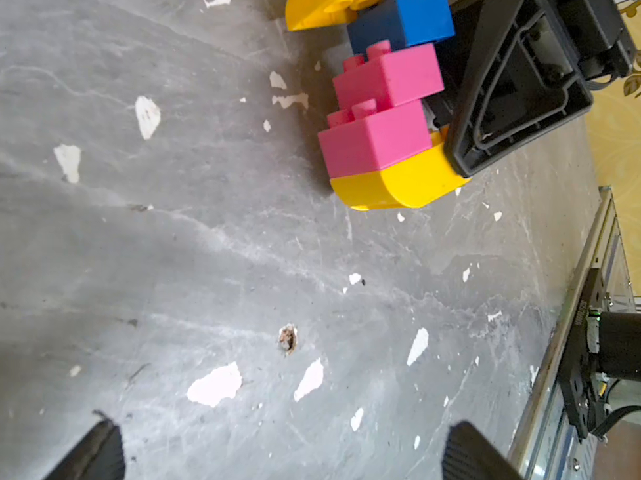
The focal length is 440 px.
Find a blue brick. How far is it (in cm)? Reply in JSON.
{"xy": [403, 20], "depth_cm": 17.1}
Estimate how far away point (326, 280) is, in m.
0.197
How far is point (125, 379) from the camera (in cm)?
13.0
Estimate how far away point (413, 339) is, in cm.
24.3
